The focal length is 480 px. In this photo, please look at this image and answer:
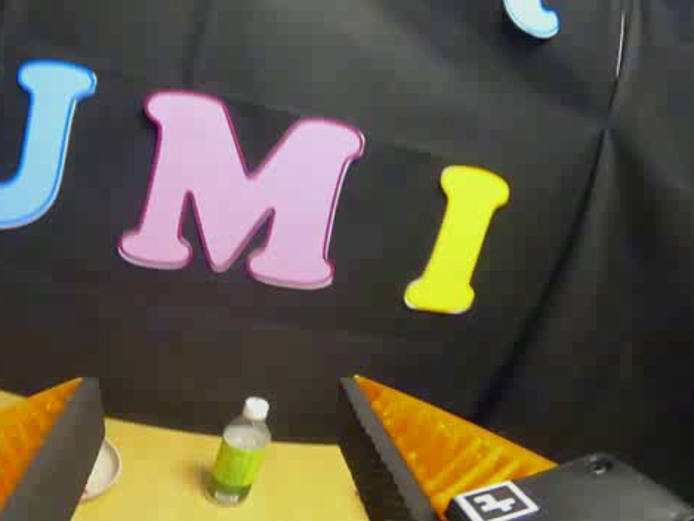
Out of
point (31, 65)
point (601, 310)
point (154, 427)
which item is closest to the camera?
point (31, 65)

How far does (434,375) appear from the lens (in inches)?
36.85

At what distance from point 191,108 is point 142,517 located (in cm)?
68.9

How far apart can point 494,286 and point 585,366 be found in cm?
35.5

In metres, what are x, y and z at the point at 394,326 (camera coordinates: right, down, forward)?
(0.089, 0.138, 0.877)

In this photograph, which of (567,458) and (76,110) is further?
(567,458)

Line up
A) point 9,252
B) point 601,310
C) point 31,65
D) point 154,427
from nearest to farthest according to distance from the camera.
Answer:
point 31,65, point 9,252, point 154,427, point 601,310

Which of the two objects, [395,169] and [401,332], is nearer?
[395,169]

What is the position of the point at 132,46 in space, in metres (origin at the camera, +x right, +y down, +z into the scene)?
(-0.323, -0.380, 0.629)

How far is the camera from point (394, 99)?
781 millimetres

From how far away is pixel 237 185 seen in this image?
0.726 m

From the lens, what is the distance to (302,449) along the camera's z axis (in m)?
0.802

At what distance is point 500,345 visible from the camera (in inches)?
38.39

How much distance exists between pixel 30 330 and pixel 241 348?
1.206 feet

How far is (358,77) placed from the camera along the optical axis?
75.4cm

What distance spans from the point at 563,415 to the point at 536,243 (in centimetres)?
47.5

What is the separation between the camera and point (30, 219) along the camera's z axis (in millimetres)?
645

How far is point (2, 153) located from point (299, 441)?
796 millimetres

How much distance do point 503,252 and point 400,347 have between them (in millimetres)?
285

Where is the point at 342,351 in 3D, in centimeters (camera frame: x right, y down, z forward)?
(-0.3, 18.6, 85.6)

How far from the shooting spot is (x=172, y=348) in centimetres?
76.5

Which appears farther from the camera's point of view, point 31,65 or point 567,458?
point 567,458

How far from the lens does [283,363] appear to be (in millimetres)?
829
